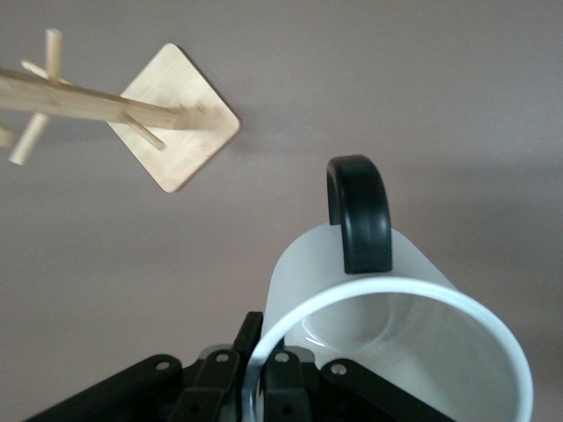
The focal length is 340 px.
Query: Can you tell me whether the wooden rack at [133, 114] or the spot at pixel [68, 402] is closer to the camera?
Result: the spot at pixel [68, 402]
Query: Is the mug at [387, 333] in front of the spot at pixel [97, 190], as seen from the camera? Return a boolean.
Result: true
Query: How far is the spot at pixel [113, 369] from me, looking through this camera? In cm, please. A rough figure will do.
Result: 62 cm
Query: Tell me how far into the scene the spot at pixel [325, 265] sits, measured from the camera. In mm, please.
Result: 129 mm
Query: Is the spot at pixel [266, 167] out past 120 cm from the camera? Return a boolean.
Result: false
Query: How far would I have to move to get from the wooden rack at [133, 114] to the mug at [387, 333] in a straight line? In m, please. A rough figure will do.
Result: 0.37 m
